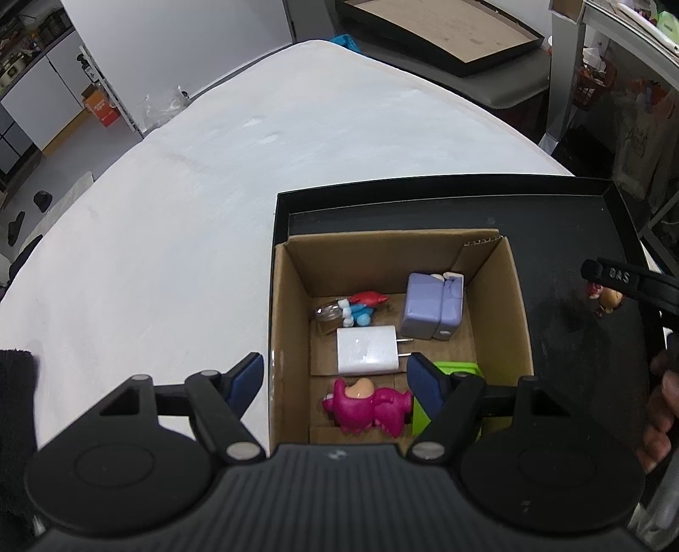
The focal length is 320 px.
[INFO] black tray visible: yes
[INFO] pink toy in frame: yes
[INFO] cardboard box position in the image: column 497, row 306
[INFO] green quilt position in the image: no green quilt in this image
